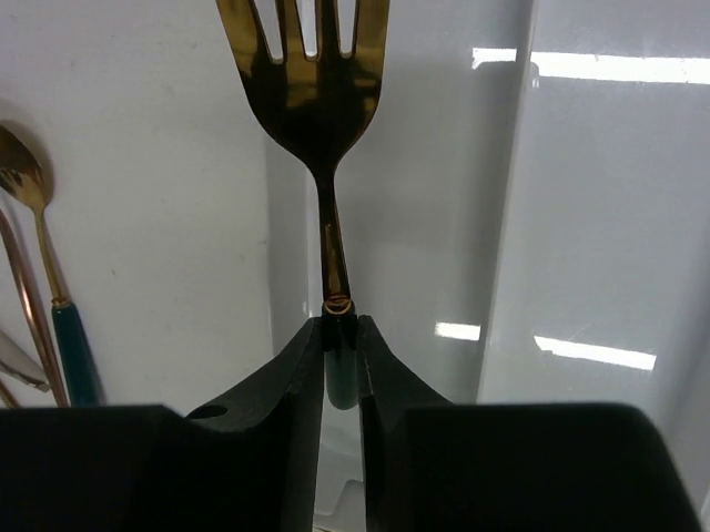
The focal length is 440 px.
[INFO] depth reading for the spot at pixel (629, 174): 0.149 m
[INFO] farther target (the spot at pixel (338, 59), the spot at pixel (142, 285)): the spot at pixel (142, 285)
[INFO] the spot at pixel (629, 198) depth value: 0.151 m
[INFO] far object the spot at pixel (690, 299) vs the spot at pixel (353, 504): the spot at pixel (353, 504)
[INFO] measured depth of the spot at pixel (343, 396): 0.147 m
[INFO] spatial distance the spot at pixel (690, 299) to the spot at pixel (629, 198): 0.045 m
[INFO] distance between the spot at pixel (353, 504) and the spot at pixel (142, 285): 0.156 m
